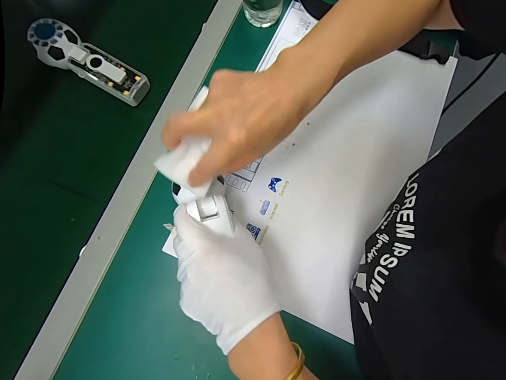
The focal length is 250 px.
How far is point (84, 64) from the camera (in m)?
0.34
